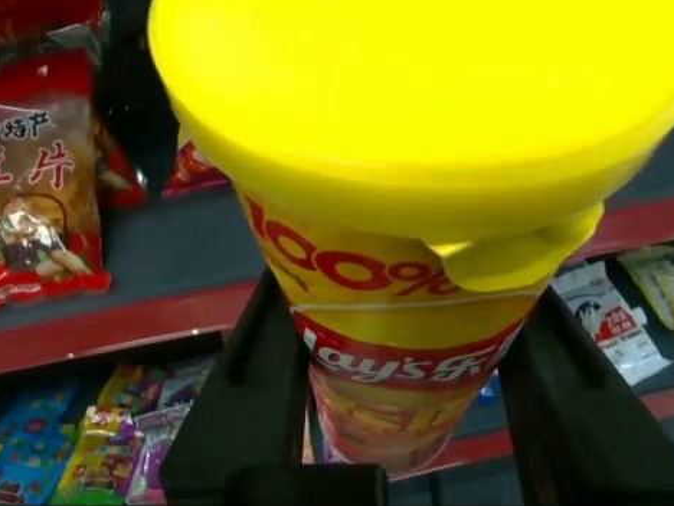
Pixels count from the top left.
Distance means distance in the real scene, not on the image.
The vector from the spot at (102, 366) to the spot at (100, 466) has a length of two hundred seventeen millimetres.
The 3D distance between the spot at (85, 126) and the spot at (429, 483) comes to nine hundred sixty-six millimetres.
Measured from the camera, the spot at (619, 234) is four hundred twenty-two millimetres away.
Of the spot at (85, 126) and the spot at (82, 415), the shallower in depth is the spot at (85, 126).
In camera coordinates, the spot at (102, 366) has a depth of nine hundred twenty-nine millimetres.
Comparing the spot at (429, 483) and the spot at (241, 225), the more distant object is the spot at (429, 483).
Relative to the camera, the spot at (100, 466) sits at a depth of seven hundred sixty-four millimetres.
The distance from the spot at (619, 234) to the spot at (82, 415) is nine hundred eleven millimetres.
